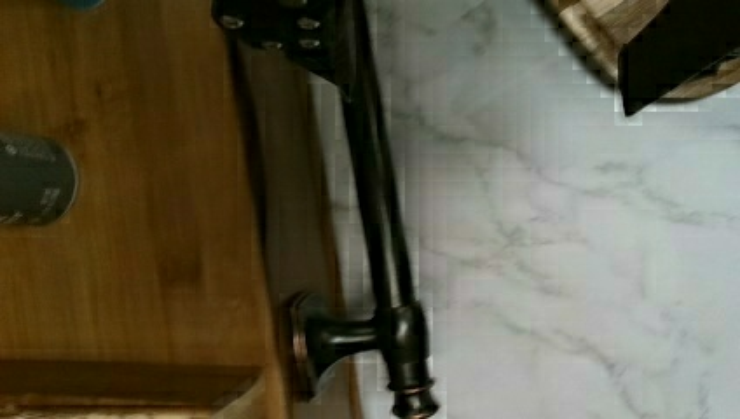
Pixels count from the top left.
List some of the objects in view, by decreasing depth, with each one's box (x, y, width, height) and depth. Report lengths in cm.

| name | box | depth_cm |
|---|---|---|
| wooden drawer | [0, 0, 272, 407] | 24.2 |
| gray can | [0, 133, 79, 92] | 22.8 |

